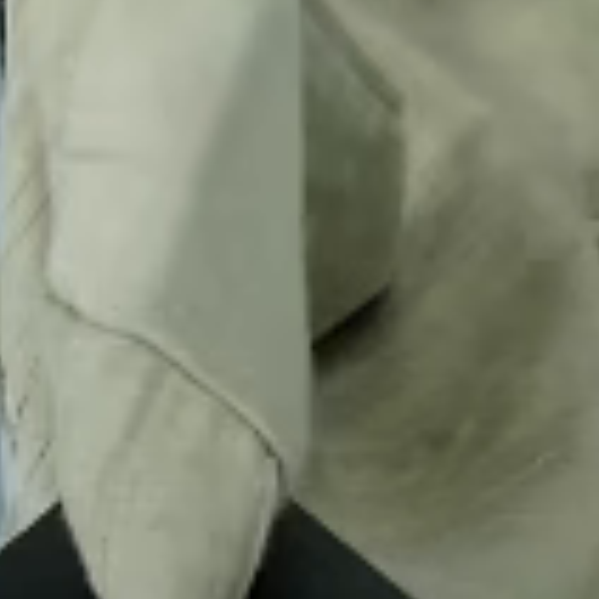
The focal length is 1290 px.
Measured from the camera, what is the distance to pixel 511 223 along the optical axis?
1.294 feet

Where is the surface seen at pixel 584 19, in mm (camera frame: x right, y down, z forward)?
(94, -93, 445)

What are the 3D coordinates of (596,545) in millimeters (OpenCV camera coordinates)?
(77, 64, 344)

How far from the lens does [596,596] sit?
1.118 ft

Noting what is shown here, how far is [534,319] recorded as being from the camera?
0.382m

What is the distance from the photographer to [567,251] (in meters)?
0.389

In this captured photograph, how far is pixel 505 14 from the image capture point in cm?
46.5

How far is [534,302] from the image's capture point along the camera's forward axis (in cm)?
38.4

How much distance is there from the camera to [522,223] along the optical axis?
39.4 centimetres

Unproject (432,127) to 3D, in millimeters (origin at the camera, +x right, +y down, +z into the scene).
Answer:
(42, -55, 420)

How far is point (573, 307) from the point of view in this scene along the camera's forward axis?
0.381m

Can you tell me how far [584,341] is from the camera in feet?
1.236
